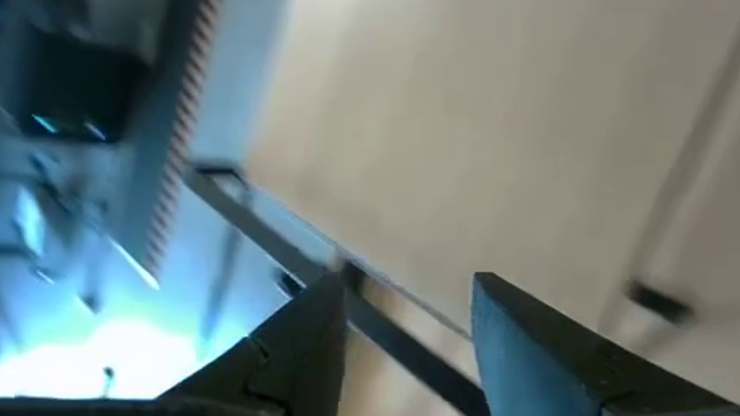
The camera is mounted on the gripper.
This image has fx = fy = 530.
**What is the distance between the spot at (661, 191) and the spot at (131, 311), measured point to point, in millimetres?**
2813

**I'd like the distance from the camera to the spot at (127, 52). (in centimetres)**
265.2

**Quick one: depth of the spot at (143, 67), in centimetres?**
263.1

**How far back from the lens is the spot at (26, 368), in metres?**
3.520

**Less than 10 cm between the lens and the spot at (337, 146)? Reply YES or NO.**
NO

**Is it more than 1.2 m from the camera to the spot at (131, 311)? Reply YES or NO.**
YES

